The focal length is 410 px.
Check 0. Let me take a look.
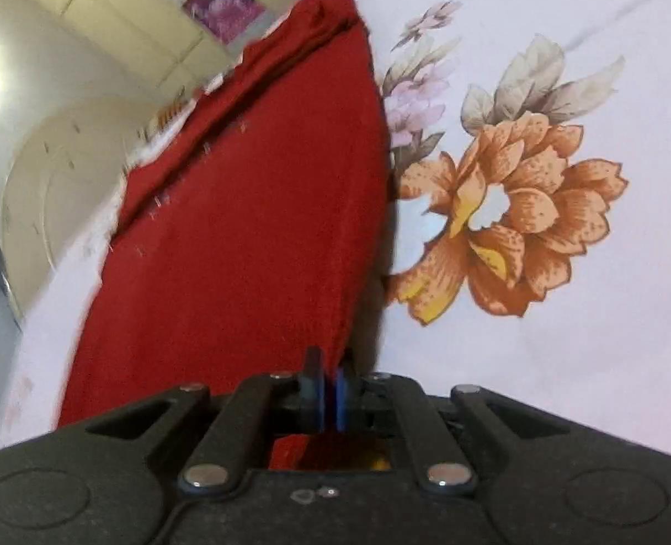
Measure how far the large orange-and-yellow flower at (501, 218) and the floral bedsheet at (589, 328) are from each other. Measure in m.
approximately 0.055 m
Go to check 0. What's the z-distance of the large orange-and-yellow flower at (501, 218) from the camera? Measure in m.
approximately 0.144 m
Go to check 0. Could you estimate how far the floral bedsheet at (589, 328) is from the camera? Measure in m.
approximately 0.106 m
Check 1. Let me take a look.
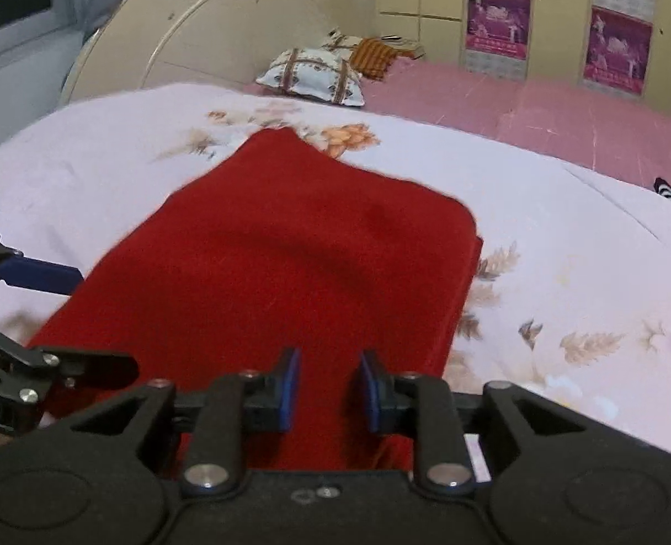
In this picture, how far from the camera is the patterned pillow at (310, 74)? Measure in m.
approximately 1.292 m
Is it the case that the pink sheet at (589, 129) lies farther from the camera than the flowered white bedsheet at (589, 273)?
yes
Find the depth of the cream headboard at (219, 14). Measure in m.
approximately 1.250 m
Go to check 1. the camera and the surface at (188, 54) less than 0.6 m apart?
no
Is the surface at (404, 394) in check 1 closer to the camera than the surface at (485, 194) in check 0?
yes
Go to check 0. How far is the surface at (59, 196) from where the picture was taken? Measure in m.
approximately 1.518 m
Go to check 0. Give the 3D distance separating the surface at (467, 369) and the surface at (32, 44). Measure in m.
approximately 2.822 m
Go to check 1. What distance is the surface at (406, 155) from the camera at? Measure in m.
approximately 0.415 m
